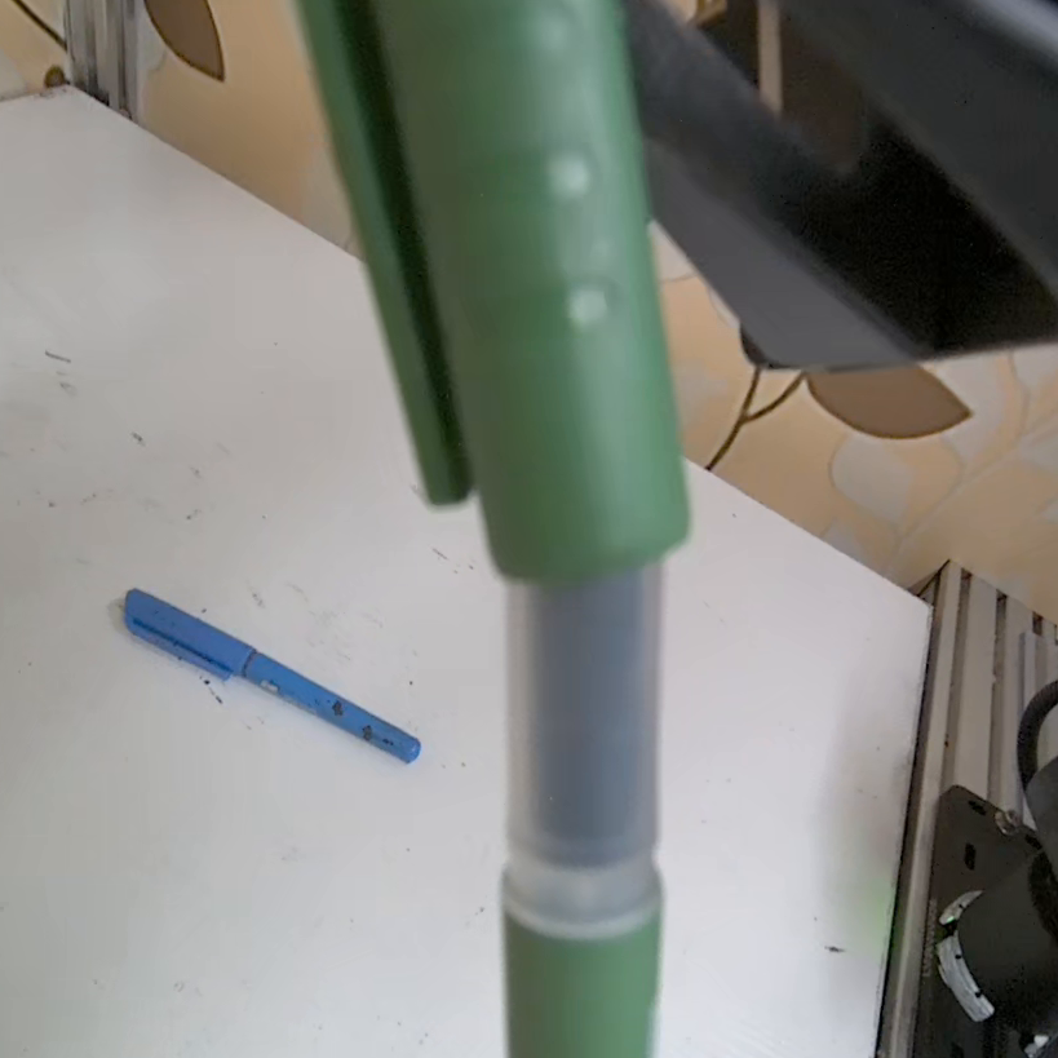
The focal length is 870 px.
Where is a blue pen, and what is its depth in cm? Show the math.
Position in the image: (156, 618)
Endpoints: (125, 605), (417, 755)
Span in pixels = √((417 - 125)² + (755 - 605)²) = 328 px
True span ≈ 13.7 cm
Distance = focal length · true span / span in pixels = 870 · 13.7 / 328 = 36.3 cm
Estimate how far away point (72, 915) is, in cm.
29.7
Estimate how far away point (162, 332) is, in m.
0.491
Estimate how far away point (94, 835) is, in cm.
31.5
